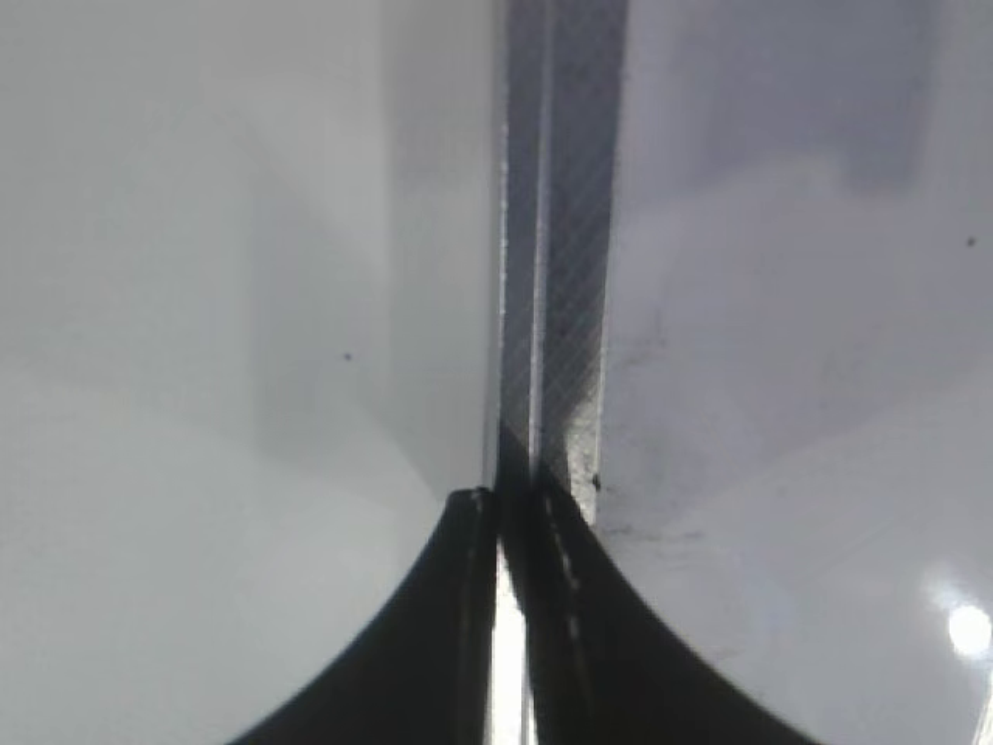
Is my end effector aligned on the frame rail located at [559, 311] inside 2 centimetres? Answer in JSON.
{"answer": false}
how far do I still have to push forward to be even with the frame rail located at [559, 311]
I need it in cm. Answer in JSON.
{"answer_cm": 0.9}
